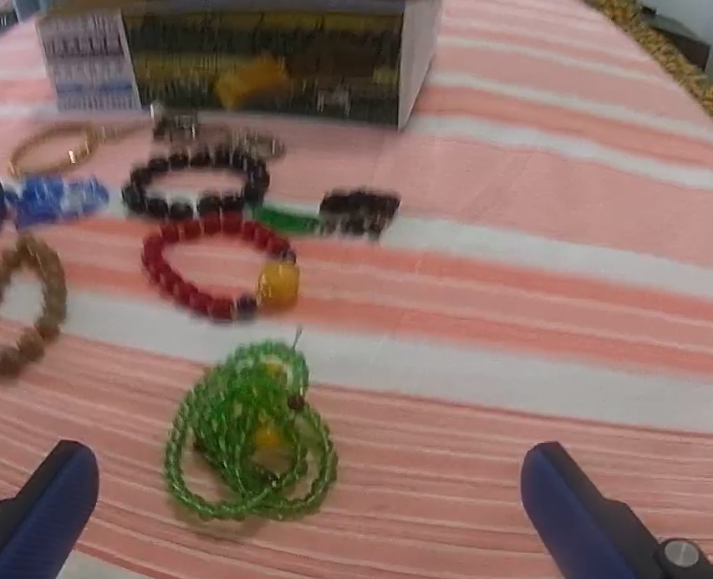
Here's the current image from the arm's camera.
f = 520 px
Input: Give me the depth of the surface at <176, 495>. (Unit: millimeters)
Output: 145 millimeters
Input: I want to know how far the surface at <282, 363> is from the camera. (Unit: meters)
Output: 0.168 meters
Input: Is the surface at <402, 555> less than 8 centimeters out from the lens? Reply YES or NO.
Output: NO
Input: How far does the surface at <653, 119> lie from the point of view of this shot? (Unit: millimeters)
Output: 360 millimeters
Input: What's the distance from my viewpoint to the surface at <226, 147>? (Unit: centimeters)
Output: 28.1 centimeters
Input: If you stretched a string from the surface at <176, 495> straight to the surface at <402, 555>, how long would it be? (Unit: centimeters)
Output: 7.2 centimeters
